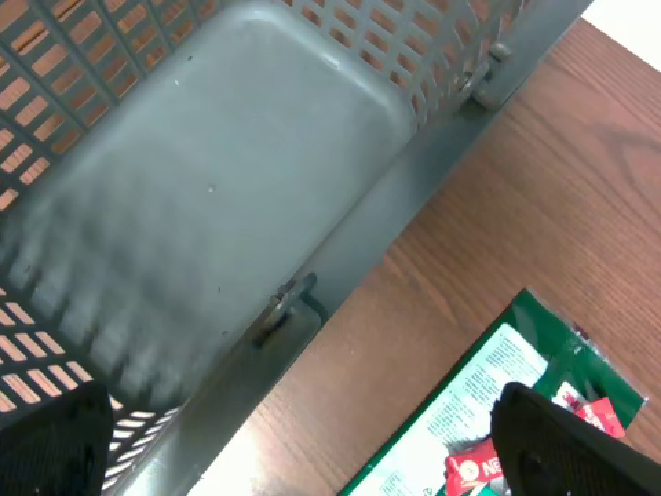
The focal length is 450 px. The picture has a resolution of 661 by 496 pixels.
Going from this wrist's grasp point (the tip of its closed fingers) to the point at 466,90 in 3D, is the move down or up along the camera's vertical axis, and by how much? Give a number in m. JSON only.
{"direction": "up", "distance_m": 0.106}

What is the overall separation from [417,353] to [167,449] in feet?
0.924

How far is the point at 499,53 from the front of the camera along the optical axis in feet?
0.703

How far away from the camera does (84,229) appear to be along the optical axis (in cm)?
38.9

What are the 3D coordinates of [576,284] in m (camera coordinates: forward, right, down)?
(0.434, 0.229, 0.034)

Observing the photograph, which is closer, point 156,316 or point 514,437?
point 514,437

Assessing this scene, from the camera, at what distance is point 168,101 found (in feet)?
1.386

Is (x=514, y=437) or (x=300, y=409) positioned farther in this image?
(x=300, y=409)

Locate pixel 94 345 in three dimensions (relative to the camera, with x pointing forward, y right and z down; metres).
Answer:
(0.371, -0.205, 0.084)

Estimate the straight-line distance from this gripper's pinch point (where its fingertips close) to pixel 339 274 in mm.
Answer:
94

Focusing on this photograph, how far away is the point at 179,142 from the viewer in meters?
0.415

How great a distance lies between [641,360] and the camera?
1.386 feet

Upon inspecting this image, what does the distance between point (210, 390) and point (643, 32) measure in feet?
1.804

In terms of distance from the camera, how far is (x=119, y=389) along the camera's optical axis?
364 millimetres

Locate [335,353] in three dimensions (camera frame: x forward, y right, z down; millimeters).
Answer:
(404, 3, 95)

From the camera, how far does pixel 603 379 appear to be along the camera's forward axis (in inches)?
16.21

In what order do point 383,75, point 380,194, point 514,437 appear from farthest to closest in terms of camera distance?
point 383,75
point 380,194
point 514,437

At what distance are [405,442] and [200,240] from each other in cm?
25.1

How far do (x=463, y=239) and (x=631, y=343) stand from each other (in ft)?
0.581

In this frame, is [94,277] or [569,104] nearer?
[94,277]

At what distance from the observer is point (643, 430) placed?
0.410 meters

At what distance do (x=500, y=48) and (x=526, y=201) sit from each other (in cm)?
26.3

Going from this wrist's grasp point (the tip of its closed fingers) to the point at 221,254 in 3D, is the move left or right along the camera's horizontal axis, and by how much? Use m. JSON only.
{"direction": "left", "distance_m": 0.091}

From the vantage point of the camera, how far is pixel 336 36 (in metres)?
0.437

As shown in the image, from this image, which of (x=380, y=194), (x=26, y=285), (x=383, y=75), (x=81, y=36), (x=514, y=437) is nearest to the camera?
(x=514, y=437)

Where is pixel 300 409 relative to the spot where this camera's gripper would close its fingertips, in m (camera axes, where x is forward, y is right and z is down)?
(0.297, -0.019, 0.108)

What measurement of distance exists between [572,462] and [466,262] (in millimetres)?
370
